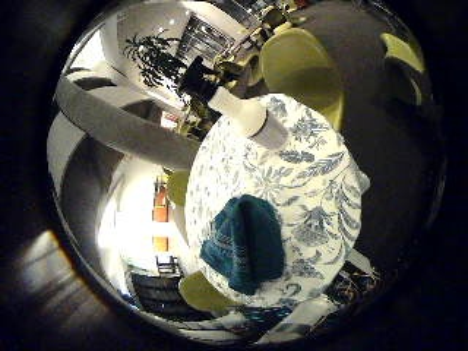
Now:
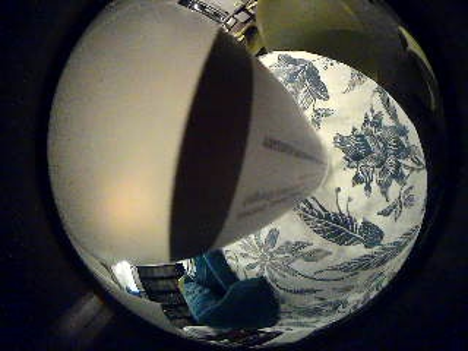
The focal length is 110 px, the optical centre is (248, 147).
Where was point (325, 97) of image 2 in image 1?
[286, 115]
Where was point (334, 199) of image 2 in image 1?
[289, 146]
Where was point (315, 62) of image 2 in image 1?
[284, 100]
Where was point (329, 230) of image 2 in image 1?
[290, 158]
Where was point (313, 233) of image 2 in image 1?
[284, 161]
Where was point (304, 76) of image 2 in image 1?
[280, 107]
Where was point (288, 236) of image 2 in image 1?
[275, 166]
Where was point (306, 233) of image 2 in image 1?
[282, 162]
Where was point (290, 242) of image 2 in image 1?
[276, 169]
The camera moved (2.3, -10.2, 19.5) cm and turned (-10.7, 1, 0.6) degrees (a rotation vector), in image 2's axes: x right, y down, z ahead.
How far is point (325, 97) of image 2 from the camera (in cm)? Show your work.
Same point in image 1: (286, 115)
Lens distortion: too large to triangulate
Depth: about 9.7 cm
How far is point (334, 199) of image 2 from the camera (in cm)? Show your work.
Same point in image 1: (289, 146)
Lens distortion: too large to triangulate
Depth: about 7.7 cm
